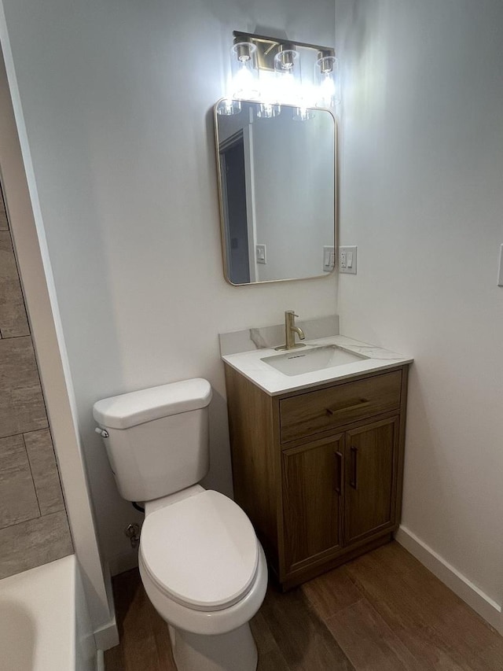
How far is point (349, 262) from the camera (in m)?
1.81
